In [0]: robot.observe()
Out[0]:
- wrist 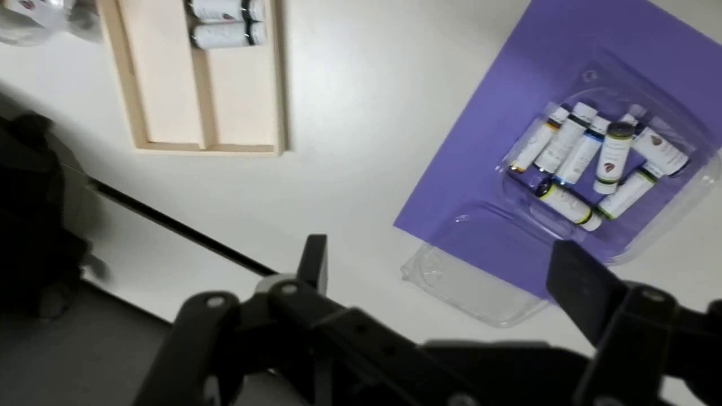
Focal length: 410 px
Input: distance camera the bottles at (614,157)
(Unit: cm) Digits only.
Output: 42.2
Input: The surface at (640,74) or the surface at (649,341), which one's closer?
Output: surface at (649,341)
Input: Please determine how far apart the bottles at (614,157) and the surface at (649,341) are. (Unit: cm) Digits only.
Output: 39.4
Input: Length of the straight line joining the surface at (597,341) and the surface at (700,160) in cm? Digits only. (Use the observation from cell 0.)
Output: 44.0
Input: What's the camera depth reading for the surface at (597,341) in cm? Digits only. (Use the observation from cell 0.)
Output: 13.2
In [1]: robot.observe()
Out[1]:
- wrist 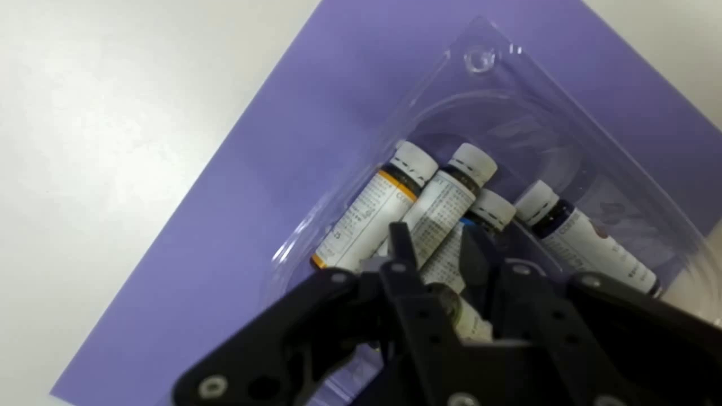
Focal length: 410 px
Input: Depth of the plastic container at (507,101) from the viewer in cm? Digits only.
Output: 22.3
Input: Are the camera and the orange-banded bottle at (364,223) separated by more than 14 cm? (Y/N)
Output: Y
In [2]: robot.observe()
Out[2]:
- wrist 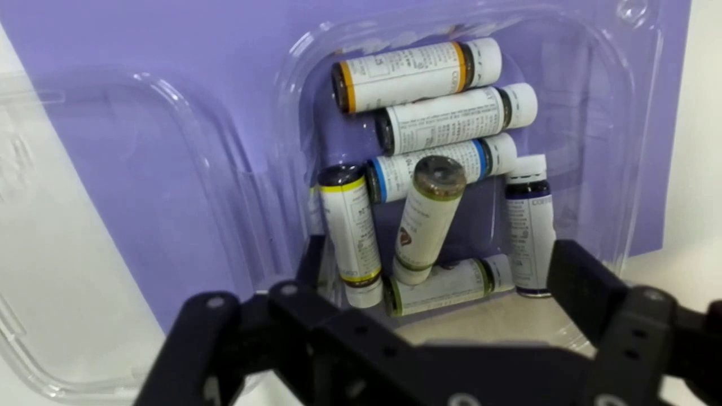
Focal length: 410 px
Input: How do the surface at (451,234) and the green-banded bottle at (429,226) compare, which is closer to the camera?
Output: green-banded bottle at (429,226)
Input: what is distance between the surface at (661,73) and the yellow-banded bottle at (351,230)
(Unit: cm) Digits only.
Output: 20.2
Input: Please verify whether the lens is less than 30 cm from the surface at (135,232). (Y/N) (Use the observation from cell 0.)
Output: N
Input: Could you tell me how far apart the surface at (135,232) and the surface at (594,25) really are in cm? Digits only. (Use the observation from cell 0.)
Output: 60.7
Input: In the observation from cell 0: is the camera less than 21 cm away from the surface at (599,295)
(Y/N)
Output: Y
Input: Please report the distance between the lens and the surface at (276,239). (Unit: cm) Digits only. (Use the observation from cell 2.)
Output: 23.1
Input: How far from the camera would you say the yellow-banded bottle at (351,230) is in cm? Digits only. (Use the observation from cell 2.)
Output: 21.3
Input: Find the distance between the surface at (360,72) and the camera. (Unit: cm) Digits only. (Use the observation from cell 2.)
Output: 18.5
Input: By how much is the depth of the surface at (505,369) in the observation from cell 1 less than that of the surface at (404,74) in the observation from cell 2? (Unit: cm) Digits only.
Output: 9.9
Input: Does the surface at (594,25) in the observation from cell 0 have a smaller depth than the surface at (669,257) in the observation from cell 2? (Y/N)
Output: N
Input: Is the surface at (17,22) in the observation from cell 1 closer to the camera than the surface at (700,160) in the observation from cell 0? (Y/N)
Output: Y
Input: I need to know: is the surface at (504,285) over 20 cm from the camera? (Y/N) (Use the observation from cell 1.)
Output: N
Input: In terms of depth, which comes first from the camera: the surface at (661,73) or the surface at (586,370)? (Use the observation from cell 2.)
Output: surface at (586,370)
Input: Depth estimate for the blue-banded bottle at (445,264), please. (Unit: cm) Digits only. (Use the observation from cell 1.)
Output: 20.7
